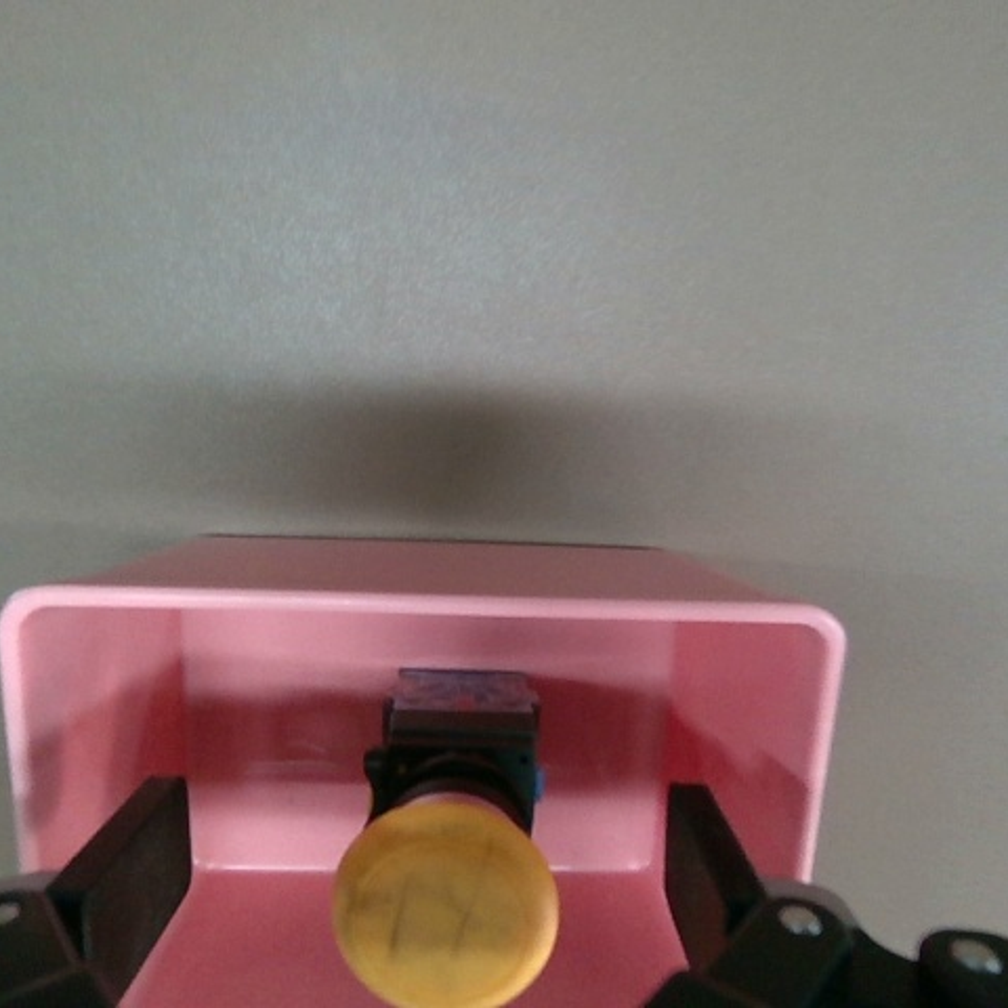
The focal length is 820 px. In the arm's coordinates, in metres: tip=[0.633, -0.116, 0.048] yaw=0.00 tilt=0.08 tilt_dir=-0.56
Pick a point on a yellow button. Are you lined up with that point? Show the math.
Yellow button: at (446, 908)
Where the gripper would land: (434, 803)
Gap right in the image ≈ 0.001 m
Gap up in the image ≈ -0.001 m
Image right, in the arm's axes = (cos(yaw), sin(yaw)) = (cos(0.00), sin(0.00)) = (1.000, 0.000)
Image up, in the arm's axes = (-sin(yaw), cos(yaw)) = (0.000, 1.000)
Move = gap right · image right + gap up · image up = 0.001 · (1.000, 0.000) + (-0.001) · (0.000, 1.000) = (0.001, -0.001) m
Goal = tip + move = (0.633, -0.116) + (0.001, -0.001) = (0.634, -0.117) m
Length of the move = √(0.001² + (-0.001)²) = 0.001 m
Lined up (within 0.02 m)? 0.001 < 0.02, so yes
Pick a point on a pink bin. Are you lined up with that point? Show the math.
Pink bin: at (820, 715)
Where the gripper would land: (434, 803)
Gap right in the image ≈ 0.070 m
Gap up in the image ≈ 0.023 m
Image right, in the arm's axes = (cos(yaw), sin(yaw)) = (cos(0.00), sin(0.00)) = (1.000, 0.000)
Image up, in the arm's axes = (-sin(yaw), cos(yaw)) = (0.000, 1.000)
Move = gap right · image right + gap up · image up = 0.070 · (1.000, 0.000) + 0.023 · (0.000, 1.000) = (0.070, 0.023) m
Goal = tip + move = (0.633, -0.116) + (0.070, 0.023) = (0.703, -0.093) m
Length of the move = √(0.070² + 0.023²) = 0.074 m
Lined up (within 0.02 m)? 0.074 ≥ 0.02, so no
